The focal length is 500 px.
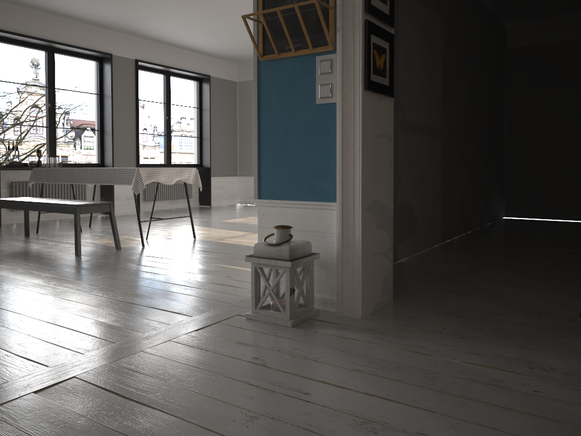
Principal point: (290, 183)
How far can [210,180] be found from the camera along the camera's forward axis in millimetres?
10060

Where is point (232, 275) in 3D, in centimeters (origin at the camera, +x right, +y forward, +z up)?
(-42, 366, -67)

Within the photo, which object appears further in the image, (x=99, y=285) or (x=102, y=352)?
(x=99, y=285)

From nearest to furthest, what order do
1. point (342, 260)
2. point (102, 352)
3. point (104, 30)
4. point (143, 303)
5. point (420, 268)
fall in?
point (102, 352) → point (342, 260) → point (143, 303) → point (420, 268) → point (104, 30)

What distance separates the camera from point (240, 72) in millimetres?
10712

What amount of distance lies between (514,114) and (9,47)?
39.0m

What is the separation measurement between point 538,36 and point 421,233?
4.66 metres

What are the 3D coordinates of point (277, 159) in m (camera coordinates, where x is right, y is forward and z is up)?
(-0.07, 2.90, 0.14)

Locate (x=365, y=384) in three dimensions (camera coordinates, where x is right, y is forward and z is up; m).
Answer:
(0.27, 1.81, -0.72)

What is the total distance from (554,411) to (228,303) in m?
1.77

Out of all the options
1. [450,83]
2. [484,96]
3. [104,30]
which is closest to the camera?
[450,83]

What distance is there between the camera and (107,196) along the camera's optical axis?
823 cm

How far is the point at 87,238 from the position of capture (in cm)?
557

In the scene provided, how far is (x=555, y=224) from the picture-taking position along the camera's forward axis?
6.83 meters

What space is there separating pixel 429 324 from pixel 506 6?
5.90m

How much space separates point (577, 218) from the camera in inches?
288

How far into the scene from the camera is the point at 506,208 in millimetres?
7837

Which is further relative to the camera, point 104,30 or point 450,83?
point 104,30

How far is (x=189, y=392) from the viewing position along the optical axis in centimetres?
175

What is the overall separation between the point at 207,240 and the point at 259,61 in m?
2.89

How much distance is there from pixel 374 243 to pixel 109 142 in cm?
648

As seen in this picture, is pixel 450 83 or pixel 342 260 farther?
pixel 450 83

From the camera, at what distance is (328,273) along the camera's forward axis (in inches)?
107
